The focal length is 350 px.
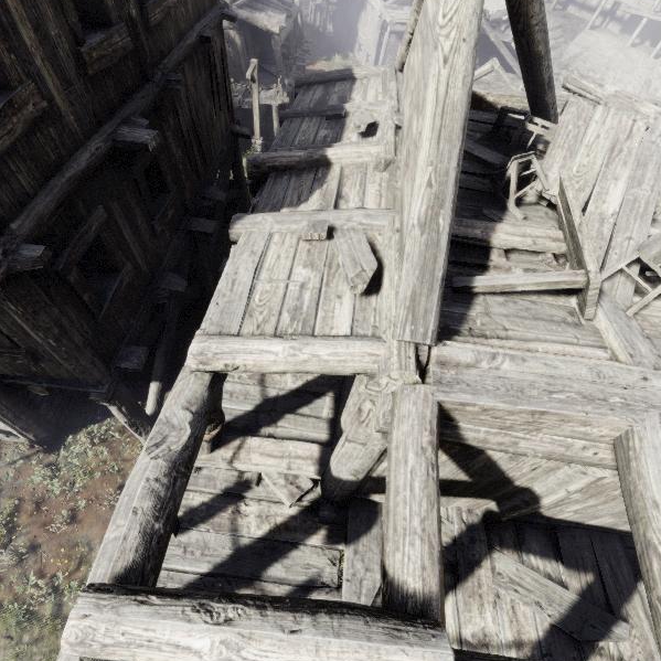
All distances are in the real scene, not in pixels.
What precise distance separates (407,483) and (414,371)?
987mm

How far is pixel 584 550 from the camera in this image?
512 centimetres

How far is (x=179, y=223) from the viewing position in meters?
8.29

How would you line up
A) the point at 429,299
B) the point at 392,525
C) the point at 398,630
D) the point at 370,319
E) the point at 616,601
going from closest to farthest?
the point at 398,630
the point at 392,525
the point at 429,299
the point at 370,319
the point at 616,601

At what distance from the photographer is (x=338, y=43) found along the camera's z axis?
1485 inches

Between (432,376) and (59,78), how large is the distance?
226 inches

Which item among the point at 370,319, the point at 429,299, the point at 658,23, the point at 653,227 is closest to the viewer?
the point at 429,299

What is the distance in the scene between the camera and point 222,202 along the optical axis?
923 cm

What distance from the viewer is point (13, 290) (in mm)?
4112

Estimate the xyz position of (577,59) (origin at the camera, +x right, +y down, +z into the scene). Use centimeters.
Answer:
(2352, -2573, 3389)

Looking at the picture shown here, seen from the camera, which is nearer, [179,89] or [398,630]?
[398,630]

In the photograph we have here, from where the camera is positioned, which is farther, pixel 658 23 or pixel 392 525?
pixel 658 23

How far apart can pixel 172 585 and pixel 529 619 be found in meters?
4.80

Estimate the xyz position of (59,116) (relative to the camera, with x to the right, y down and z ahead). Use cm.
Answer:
(-341, -269, 456)

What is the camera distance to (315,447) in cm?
576

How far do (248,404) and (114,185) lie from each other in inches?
165

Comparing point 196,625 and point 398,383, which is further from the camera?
point 398,383

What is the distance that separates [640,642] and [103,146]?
10083 millimetres

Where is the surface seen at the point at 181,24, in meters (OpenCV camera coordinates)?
(-3.02, -6.20, 7.36)

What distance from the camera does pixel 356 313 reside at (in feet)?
13.2

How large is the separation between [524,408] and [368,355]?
4.95ft

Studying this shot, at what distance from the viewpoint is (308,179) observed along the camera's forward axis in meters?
5.96

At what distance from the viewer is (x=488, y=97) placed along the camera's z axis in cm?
893
